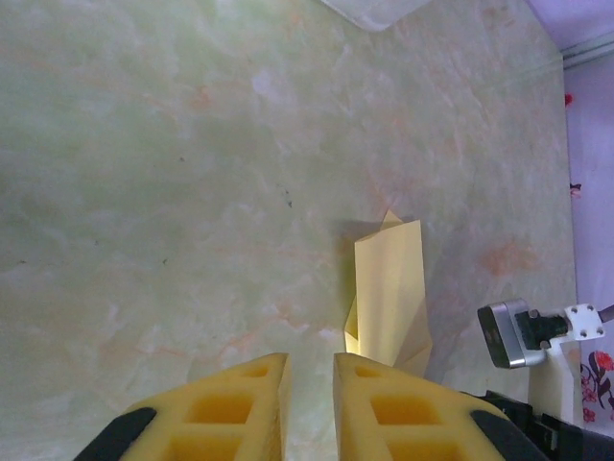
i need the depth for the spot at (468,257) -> 363 millimeters
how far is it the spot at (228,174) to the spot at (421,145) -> 192 millimeters
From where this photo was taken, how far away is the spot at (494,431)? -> 58 millimeters
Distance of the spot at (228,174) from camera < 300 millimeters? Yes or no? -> yes
